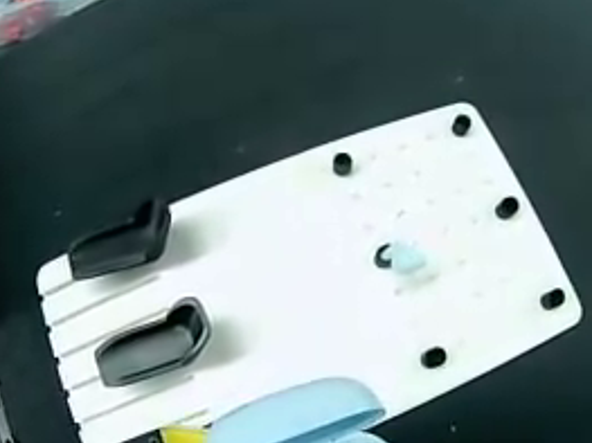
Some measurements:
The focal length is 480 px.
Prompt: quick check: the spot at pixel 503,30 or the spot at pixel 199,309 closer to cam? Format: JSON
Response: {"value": "spot at pixel 199,309"}

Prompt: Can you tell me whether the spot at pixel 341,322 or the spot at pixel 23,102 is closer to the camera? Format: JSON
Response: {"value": "spot at pixel 341,322"}

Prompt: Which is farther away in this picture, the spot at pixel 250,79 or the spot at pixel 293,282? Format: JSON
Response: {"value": "spot at pixel 250,79"}

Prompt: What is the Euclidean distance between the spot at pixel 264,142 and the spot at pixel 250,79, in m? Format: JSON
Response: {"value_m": 0.053}

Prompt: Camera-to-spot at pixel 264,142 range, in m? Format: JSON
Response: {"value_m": 0.299}

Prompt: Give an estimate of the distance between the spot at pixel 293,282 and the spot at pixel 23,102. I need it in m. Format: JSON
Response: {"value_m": 0.268}

